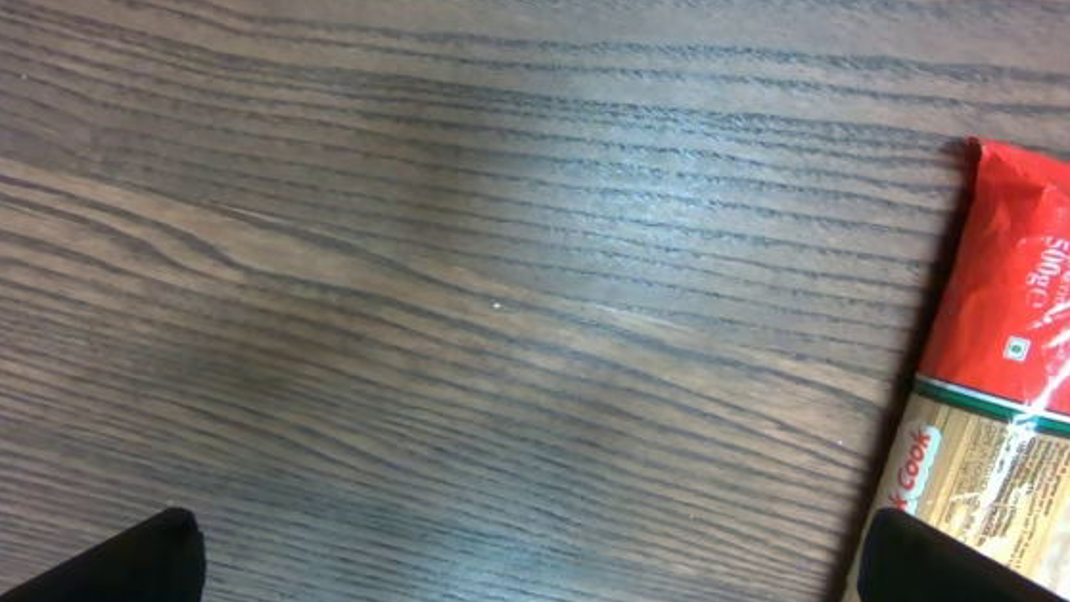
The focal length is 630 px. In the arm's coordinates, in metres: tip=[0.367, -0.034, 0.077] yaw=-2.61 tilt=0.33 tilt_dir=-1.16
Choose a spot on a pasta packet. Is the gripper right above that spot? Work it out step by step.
Pasta packet: pixel (1011, 453)
Spot straight below the gripper: (508, 406)
Error right in the image ≈ 0.133 m
Error up in the image ≈ -0.008 m
Image right, in the arm's axes = (cos(yaw), sin(yaw)) = (cos(-2.61), sin(-2.61)) = (-0.862, -0.507)
Image up, in the arm's axes = (-sin(yaw), cos(yaw)) = (0.507, -0.862)
Move = error right · image right + error up · image up = 0.133 · (-0.862, -0.507) + (-0.008) · (0.507, -0.862) = (-0.119, -0.061) m
Target = tip + move = (0.367, -0.034) + (-0.119, -0.061) = (0.248, -0.095) m
Length of the move = √((-0.119)² + (-0.061)²) = 0.134 m
Lined up (within 0.02 m)? 0.134 ≥ 0.02, so no
